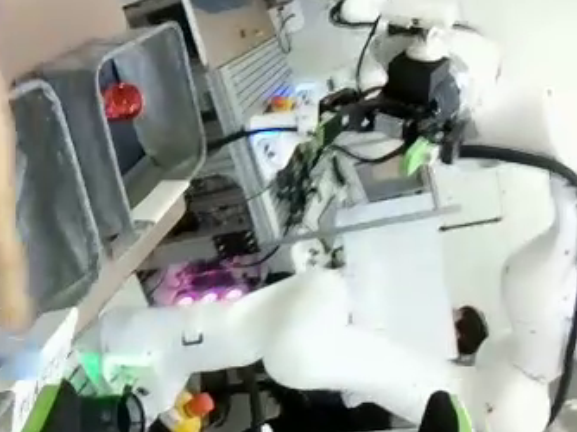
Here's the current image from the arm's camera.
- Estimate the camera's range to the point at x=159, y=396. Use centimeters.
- That's 98.6 cm.
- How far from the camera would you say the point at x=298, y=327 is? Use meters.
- About 0.883 m from the camera.
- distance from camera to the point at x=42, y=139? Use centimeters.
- It's roughly 58.5 cm from the lens.
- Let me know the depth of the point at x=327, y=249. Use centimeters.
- About 225.4 cm from the camera.
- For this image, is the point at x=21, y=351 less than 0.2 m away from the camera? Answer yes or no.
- No
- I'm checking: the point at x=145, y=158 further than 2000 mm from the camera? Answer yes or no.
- No
